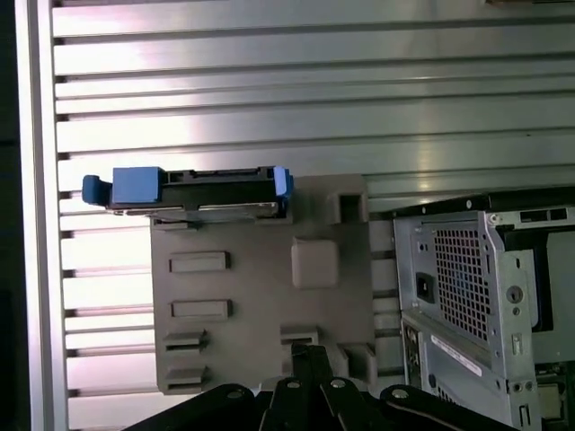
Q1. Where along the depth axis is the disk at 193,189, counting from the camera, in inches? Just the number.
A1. 8.1

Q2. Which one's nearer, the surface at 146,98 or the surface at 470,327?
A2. surface at 470,327

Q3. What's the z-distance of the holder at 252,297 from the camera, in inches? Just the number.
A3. 13.8

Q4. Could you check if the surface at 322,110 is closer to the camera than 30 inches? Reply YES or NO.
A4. YES

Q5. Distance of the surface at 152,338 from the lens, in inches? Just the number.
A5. 13.9

